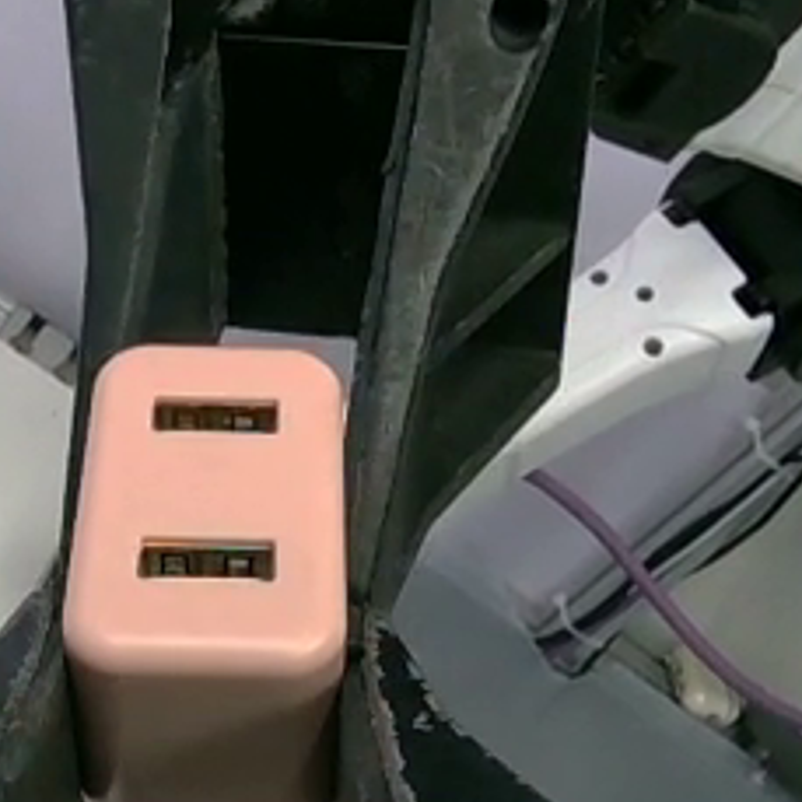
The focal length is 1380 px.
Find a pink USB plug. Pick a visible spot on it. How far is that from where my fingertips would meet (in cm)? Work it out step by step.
Where the fingertips would meet: at (227, 634), depth ≈ 14.9 cm
Pink USB plug: at (204, 621), depth ≈ 12.0 cm
Forward = object depth - fingertip depth = 12.0 - 14.9 = -2.9 cm
Right of the fingertips ≈ -0.1 cm
Down from the fingertips ≈ -0.5 cm
Total distance = √(forward² + right² + down²) = √((-2.9)² + (-0.1)² + (-0.5)²) = 2.9 cm
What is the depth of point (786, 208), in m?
0.51
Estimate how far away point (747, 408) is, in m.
0.78
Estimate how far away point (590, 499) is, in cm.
83.5
